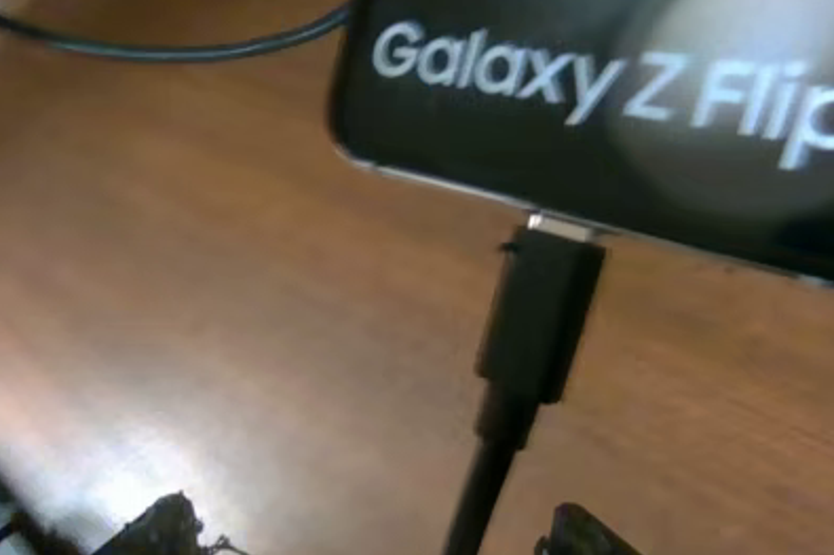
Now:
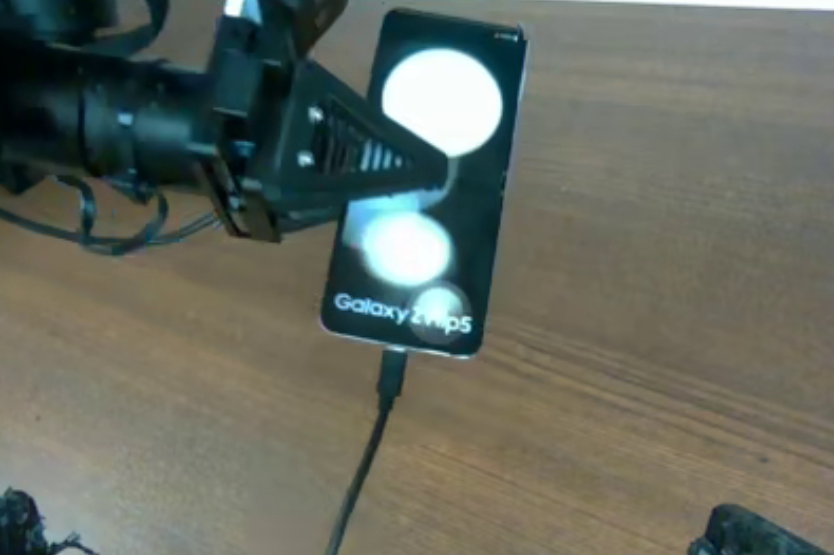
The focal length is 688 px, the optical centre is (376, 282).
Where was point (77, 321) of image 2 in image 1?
[231, 200]
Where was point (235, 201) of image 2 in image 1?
moved
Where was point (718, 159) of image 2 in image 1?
out of view
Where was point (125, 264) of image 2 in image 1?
[282, 120]
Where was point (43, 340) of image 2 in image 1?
[194, 225]
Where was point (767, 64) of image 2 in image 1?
out of view
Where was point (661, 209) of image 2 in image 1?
out of view
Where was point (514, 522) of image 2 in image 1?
out of view
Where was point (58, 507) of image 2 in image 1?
[231, 447]
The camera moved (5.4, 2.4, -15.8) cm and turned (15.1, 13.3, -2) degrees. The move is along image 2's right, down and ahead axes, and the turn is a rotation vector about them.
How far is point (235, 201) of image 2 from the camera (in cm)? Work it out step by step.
Same point in image 1: it moved, so can't triangulate
Estimated depth ≈ 29.7 cm
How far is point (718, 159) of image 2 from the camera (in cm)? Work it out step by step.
Same point in image 1: out of view, so can't triangulate
Estimated depth ≈ 51.4 cm
